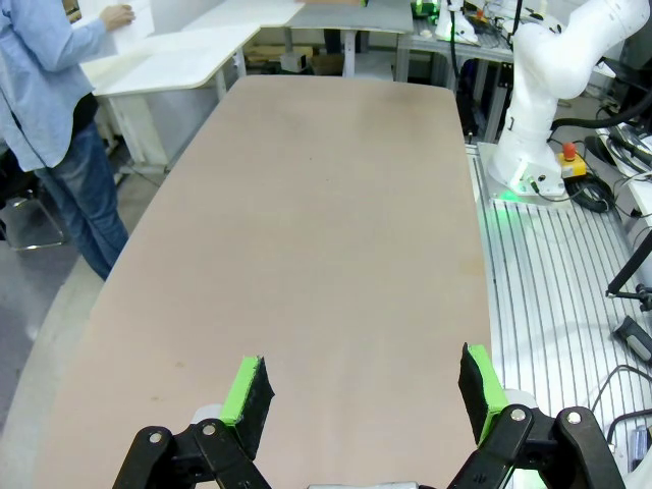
> Judge whether the spot at pixel (610, 308) lies more than 10 inches away from the camera.
1) Yes
2) No
1
> Judging from the image, how far is the spot at pixel (610, 308) from the spot at pixel (348, 462)?
1) 18.3 inches
2) 25.7 inches
3) 36.1 inches
2
> please estimate depth for the spot at pixel (336, 12)
1) 20.6 inches
2) 38.5 inches
3) 11.1 inches
4) 71.7 inches
4
> How far is the spot at pixel (122, 205) from where the picture was taken?
1) 77.0 inches
2) 54.6 inches
1
> From this vantage point, how far off is the spot at pixel (151, 408)?
1) 22.7 inches
2) 16.2 inches
2
